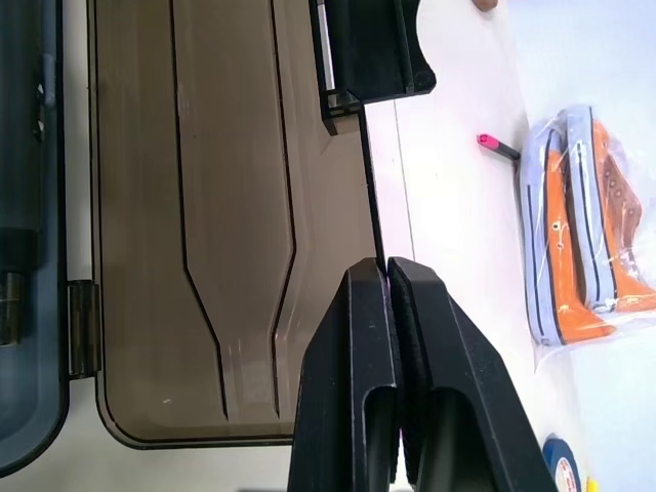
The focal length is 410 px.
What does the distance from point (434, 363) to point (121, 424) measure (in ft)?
0.379

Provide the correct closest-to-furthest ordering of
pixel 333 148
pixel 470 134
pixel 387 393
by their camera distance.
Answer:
pixel 387 393, pixel 333 148, pixel 470 134

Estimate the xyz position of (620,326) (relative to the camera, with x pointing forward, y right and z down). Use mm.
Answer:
(397, 292, 80)

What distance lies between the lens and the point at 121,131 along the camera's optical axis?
0.144m

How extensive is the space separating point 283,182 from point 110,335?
0.261 feet

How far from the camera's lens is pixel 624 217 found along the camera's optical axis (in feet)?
1.388

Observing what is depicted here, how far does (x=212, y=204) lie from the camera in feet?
0.451

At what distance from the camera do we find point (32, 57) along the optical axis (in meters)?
0.137

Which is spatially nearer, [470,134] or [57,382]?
[57,382]

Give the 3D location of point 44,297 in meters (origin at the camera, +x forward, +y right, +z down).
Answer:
(0.131, -0.091, 0.017)

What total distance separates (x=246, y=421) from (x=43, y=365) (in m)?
0.067

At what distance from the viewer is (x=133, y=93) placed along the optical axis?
0.144 meters

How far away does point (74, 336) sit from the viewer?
131mm

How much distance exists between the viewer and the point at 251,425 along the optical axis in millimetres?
127

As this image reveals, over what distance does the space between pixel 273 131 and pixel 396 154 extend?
19.2 cm

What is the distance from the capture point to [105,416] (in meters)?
0.132

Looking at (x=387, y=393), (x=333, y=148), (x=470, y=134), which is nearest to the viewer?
(x=387, y=393)

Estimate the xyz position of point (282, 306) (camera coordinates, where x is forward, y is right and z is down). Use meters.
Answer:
(0.128, -0.013, 0.019)

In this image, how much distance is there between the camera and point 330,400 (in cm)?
6.0

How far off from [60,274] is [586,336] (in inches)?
17.38

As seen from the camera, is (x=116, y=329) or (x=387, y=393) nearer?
(x=387, y=393)

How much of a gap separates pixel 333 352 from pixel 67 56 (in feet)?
0.504
